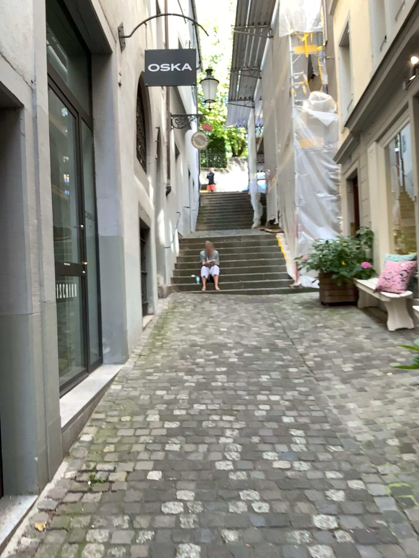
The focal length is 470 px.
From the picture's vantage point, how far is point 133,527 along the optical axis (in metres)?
2.04

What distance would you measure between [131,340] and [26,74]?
2.99 metres

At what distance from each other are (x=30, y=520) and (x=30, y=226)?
138cm

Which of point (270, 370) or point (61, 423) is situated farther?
point (270, 370)

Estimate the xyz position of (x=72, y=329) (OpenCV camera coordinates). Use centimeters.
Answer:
(-122, 46, 416)

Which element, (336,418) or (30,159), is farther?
(336,418)

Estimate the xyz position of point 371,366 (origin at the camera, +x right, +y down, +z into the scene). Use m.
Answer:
(1.44, 0.80, 4.23)

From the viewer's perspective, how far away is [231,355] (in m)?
4.86

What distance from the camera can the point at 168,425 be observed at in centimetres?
312

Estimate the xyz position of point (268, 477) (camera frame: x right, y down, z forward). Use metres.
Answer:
(0.30, 1.05, 2.46)

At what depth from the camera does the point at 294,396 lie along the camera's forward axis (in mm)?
3617

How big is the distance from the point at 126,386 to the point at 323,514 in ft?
7.19

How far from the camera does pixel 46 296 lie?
8.14ft

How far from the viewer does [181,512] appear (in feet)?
7.06

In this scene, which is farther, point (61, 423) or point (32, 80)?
point (61, 423)

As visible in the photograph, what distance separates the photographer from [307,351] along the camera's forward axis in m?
4.90

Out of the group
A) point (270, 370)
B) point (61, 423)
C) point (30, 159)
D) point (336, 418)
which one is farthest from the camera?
point (270, 370)

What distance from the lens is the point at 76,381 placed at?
12.3 ft

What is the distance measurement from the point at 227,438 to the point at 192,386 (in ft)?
3.41

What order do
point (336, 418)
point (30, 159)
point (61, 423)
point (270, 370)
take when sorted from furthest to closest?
point (270, 370)
point (336, 418)
point (61, 423)
point (30, 159)

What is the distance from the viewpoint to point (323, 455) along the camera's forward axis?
2703 millimetres

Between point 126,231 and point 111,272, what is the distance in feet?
1.56

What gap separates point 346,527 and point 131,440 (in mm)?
1385
